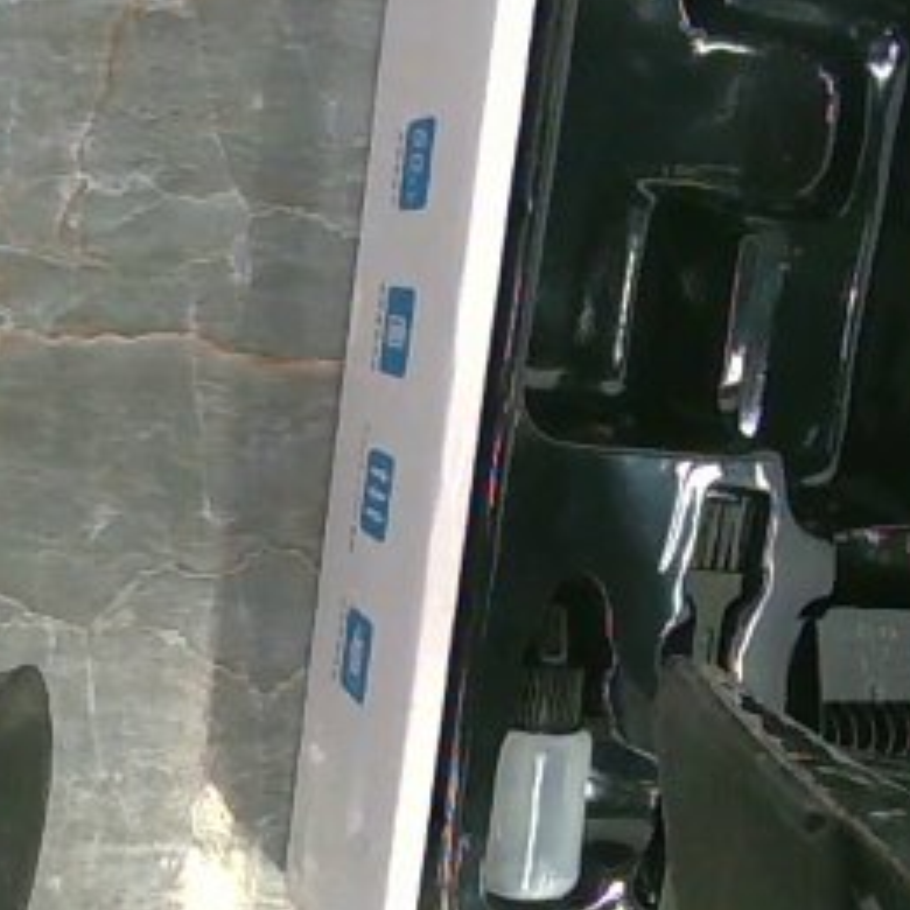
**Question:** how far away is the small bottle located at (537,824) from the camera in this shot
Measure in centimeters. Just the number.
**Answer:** 24.8

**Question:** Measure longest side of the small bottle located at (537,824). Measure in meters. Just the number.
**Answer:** 0.053

